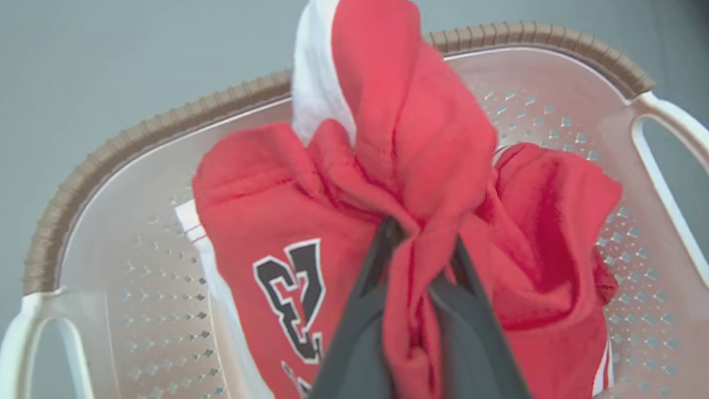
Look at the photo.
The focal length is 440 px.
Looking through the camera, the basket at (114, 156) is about 19.9 cm away.
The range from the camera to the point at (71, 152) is 37.1 cm.
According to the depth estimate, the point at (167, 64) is 38.6 cm from the camera.
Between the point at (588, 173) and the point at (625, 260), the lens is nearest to the point at (588, 173).
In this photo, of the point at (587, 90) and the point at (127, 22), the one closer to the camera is the point at (587, 90).
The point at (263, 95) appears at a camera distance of 20.4 cm.
